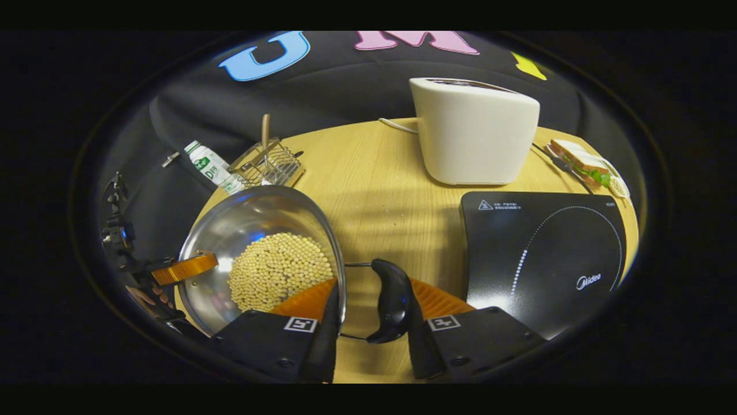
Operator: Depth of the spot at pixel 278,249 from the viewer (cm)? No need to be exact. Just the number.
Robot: 20
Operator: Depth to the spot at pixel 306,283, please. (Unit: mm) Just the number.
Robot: 173
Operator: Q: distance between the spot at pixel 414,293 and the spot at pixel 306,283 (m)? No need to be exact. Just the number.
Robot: 0.12
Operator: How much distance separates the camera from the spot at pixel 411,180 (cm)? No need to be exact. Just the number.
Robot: 26
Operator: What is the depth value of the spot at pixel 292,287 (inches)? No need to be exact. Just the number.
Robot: 7
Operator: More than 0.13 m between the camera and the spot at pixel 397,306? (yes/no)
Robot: no
